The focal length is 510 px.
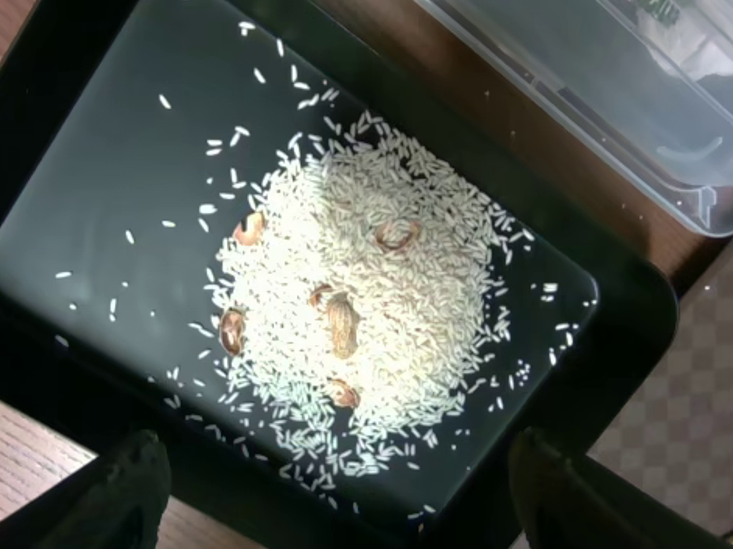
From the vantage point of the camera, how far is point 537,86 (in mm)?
228

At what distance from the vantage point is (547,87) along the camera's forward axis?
228mm

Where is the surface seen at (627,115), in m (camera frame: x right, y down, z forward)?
(0.117, -0.071, 0.233)

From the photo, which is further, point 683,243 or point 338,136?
point 683,243

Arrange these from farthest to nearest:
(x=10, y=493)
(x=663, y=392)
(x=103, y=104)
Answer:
(x=663, y=392), (x=10, y=493), (x=103, y=104)

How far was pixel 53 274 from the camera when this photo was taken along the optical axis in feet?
0.696

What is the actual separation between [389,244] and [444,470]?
4.65 inches

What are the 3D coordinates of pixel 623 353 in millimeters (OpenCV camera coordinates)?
(116, 36, 235)

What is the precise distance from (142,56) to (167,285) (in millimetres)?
96

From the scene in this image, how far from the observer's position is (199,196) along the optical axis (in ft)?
0.705

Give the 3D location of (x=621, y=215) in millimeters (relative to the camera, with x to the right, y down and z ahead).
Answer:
(121, -28, 247)

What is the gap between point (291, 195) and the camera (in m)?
0.220

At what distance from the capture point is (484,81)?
227mm

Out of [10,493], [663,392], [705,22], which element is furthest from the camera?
[663,392]

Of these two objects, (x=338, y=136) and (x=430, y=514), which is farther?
(x=430, y=514)

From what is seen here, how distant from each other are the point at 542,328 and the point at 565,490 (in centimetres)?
18.2

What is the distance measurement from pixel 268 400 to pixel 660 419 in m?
0.201

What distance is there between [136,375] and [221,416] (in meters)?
0.043

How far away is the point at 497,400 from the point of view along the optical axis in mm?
252

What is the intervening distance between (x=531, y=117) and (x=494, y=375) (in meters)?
0.122

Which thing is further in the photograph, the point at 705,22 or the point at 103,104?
the point at 103,104

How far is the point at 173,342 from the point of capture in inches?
8.84

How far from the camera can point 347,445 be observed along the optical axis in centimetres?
8.3
